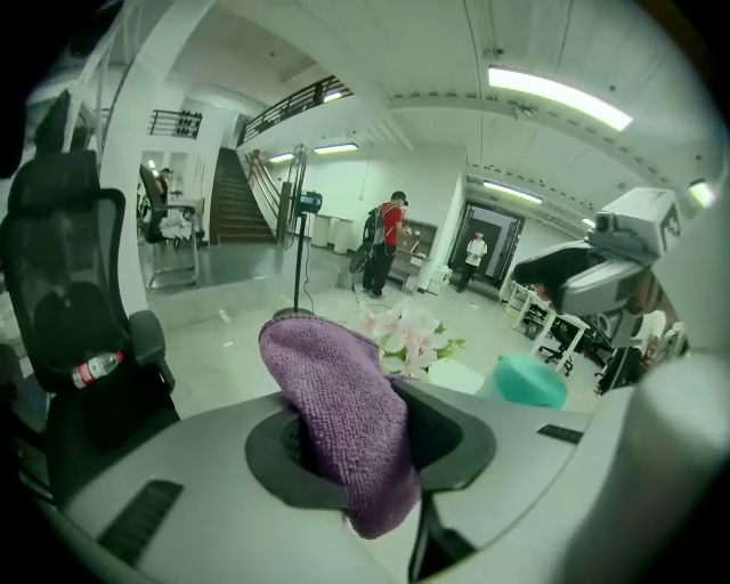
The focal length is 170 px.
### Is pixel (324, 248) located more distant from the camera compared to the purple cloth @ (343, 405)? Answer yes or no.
yes

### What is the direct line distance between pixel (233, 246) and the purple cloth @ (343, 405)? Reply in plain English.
338 centimeters or so.

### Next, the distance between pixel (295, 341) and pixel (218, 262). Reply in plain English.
Close to 242 centimeters.

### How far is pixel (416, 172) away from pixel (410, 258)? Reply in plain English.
My estimate is 170 centimeters.

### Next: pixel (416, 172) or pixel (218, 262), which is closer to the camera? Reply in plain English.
Pixel (218, 262) is closer to the camera.

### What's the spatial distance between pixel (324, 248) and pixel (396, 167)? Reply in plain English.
About 235 centimeters apart.

